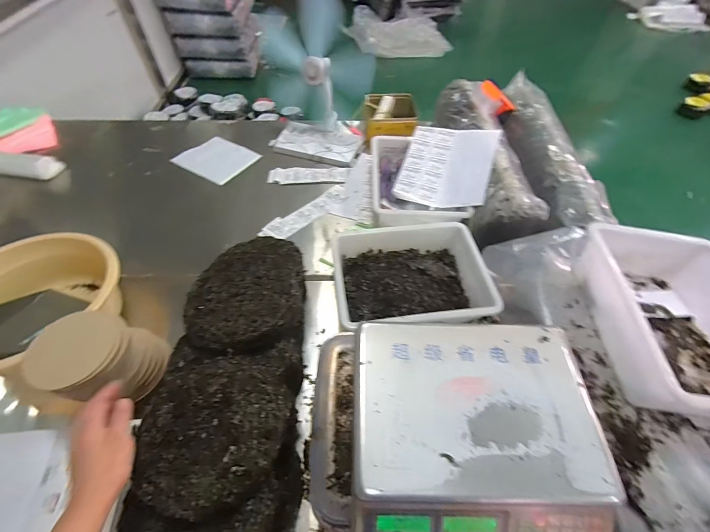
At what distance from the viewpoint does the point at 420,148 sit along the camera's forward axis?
1.10m

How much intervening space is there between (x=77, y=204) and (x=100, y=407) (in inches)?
46.14

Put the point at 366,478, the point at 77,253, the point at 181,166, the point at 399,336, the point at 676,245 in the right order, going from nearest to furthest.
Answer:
the point at 366,478
the point at 399,336
the point at 676,245
the point at 77,253
the point at 181,166

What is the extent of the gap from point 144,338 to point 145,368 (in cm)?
6.0

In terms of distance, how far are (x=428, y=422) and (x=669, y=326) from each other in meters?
0.59

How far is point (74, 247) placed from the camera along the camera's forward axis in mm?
944

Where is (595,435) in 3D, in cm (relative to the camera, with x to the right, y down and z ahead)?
(32.0, 22.6, 43.7)

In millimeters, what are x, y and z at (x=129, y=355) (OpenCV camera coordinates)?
(-415, 165, 603)

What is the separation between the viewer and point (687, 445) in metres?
0.53

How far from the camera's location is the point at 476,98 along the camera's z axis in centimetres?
117.7

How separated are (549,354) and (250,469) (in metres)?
0.46

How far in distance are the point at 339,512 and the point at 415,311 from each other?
1.376 feet

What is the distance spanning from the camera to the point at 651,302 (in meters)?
0.69

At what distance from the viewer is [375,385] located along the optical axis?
0.47 meters

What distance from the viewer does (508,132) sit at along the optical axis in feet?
3.82

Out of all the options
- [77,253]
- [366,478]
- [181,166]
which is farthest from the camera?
[181,166]

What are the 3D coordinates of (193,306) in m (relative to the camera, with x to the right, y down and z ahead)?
(-0.293, 0.073, 0.595)

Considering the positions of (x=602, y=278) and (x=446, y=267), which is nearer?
(x=602, y=278)

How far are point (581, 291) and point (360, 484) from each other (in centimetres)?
58.9

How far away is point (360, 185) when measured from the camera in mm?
1134

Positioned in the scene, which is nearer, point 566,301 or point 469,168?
point 566,301

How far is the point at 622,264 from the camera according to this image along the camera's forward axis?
28.27 inches

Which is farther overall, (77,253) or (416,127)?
(416,127)
